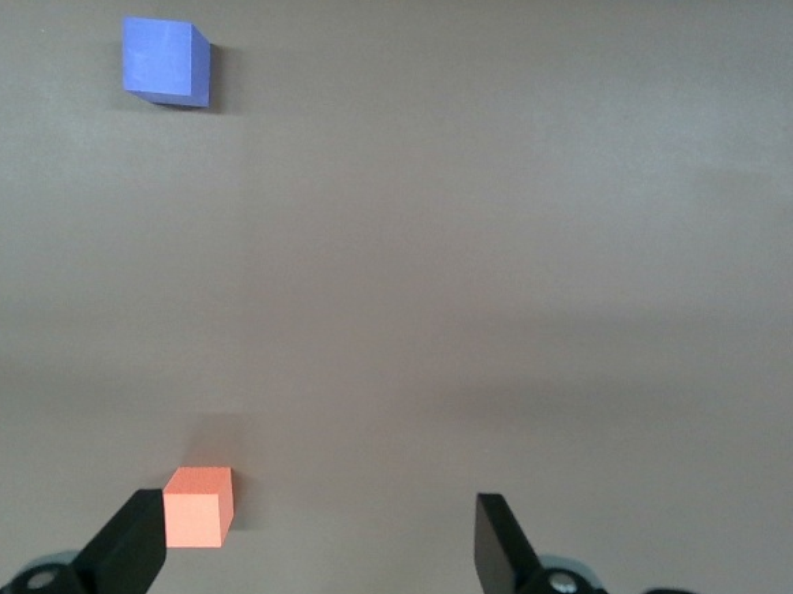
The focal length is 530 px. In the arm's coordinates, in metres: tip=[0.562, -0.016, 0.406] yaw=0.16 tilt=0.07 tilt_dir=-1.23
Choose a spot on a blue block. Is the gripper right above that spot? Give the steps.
Blue block: at (167, 55)
Going straight down, the gripper lands at: (341, 297)
Error right in the picture ≈ -0.147 m
Error up in the picture ≈ 0.225 m
Picture right, in the arm's axes = (cos(yaw), sin(yaw)) = (cos(0.16), sin(0.16)) = (0.987, 0.159)
Picture up, in the arm's axes = (-sin(yaw), cos(yaw)) = (-0.159, 0.987)
Move = error right × picture right + error up × picture up = -0.147 × (0.987, 0.159) + 0.225 × (-0.159, 0.987) = (-0.181, 0.199) m
Goal = tip + move = (0.562, -0.016) + (-0.181, 0.199) = (0.381, 0.183) m
Distance to move = √((-0.181)² + 0.199²) = 0.269 m
Lined up (within 0.02 m)? 0.269 ≥ 0.02, so no
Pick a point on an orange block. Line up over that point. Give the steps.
Orange block: at (197, 496)
Going straight down, the gripper lands at: (341, 297)
Error right in the picture ≈ -0.152 m
Error up in the picture ≈ -0.199 m
Picture right, in the arm's axes = (cos(yaw), sin(yaw)) = (cos(0.16), sin(0.16)) = (0.987, 0.159)
Picture up, in the arm's axes = (-sin(yaw), cos(yaw)) = (-0.159, 0.987)
Move = error right × picture right + error up × picture up = -0.152 × (0.987, 0.159) + (-0.199) × (-0.159, 0.987) = (-0.118, -0.221) m
Goal = tip + move = (0.562, -0.016) + (-0.118, -0.221) = (0.444, -0.237) m
Distance to move = √((-0.118)² + (-0.221)²) = 0.251 m
Lined up before moving (within 0.02 m)? 0.251 ≥ 0.02, so no
